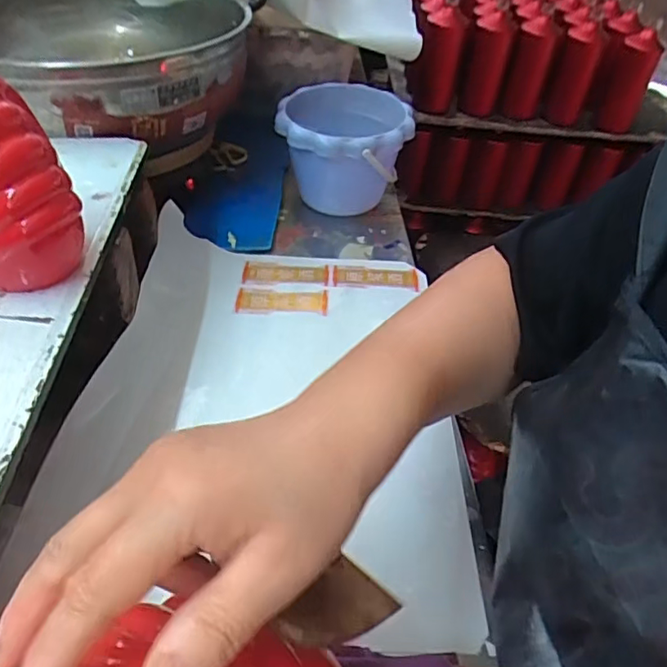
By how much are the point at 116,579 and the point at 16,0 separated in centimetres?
73.1

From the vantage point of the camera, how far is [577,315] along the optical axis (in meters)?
0.301

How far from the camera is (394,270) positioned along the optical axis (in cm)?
61.0

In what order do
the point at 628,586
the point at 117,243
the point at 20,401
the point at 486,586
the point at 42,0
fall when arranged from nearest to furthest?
the point at 628,586 → the point at 20,401 → the point at 486,586 → the point at 117,243 → the point at 42,0

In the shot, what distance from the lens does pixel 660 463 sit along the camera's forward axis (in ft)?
0.718

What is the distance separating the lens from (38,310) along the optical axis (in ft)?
1.143

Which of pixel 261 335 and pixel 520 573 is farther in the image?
pixel 261 335

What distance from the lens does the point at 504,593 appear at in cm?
27.2

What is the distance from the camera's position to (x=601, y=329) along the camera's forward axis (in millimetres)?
279

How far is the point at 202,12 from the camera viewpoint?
23.87 inches

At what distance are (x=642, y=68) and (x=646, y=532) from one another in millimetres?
1189

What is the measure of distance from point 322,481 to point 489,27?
50.32 inches

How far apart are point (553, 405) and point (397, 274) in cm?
34.2

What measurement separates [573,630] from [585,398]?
3.86 inches

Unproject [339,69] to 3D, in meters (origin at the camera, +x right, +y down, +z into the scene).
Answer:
(0.009, -0.401, 0.846)

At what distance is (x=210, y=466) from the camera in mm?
199

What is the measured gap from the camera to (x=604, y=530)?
23.0 cm

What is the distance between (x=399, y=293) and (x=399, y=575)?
290 mm

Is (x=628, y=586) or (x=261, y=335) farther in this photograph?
(x=261, y=335)

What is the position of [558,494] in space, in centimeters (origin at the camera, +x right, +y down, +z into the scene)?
(10.2, 7.2, 25.1)

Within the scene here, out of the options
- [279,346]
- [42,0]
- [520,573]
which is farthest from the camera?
[42,0]

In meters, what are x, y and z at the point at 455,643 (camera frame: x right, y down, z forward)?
(0.076, 0.193, 0.346)

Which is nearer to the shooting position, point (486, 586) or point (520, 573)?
point (520, 573)
